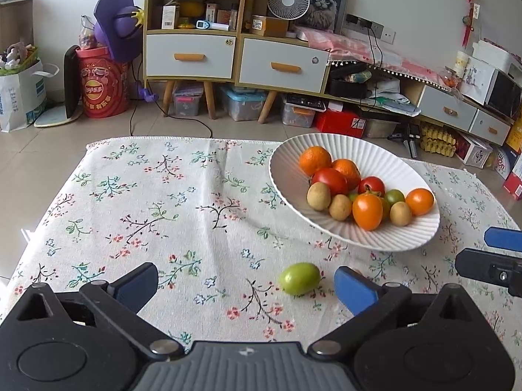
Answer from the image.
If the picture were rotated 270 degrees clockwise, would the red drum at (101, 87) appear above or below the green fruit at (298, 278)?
Below

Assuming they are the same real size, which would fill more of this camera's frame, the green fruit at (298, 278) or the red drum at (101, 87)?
The green fruit

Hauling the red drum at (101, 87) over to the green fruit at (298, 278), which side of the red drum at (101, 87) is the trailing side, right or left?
Left

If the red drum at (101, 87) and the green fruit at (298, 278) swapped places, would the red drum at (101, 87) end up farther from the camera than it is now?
No

